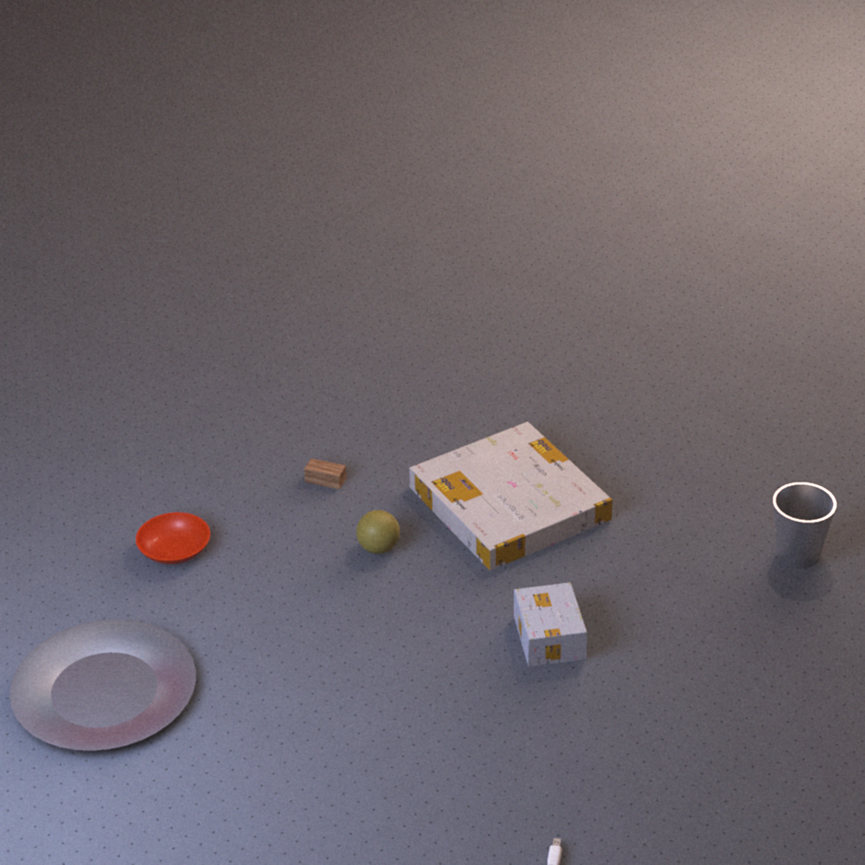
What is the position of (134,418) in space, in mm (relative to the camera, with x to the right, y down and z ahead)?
(-434, -21, 2956)

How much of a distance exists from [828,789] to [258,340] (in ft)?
3.88

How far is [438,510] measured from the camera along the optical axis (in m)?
2.75

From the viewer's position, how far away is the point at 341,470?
9.217 feet

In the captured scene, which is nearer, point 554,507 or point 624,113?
point 554,507

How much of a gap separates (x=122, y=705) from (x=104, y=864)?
24.7 cm

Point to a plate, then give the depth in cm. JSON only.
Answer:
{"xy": [102, 684], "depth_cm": 251.4}

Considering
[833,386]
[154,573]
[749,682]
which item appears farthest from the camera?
[833,386]

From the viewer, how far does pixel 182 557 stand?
2669 mm

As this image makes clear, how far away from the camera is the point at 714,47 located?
3.85 m

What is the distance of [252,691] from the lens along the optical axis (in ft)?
8.22

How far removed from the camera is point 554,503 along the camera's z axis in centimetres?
272.5

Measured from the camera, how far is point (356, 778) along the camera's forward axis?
2.39 m

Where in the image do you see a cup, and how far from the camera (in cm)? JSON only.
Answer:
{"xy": [802, 522], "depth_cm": 260.5}

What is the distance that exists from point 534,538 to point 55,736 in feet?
2.22

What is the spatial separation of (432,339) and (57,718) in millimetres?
921

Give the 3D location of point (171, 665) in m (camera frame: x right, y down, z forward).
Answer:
(-0.325, 0.290, 2.528)

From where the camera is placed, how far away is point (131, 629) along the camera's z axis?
8.461 feet

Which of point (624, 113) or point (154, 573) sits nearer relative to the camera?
point (154, 573)
